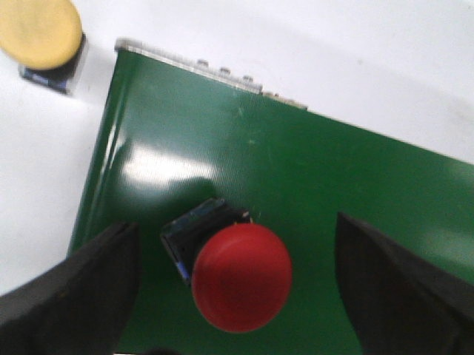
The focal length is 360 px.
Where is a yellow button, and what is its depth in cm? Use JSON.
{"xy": [40, 29], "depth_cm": 16.9}
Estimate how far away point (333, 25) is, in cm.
30.2
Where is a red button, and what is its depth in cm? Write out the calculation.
Location: (241, 284)
Edges: (241, 224), (241, 331)
Size in pixels = 331 − 224 = 107 px
Physical size ≈ 3.7 cm
Distance = focal length × physical size ÷ size in pixels = 360 × 3.7 ÷ 107 = 12.4 cm
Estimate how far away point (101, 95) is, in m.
0.24
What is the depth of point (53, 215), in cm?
23.9
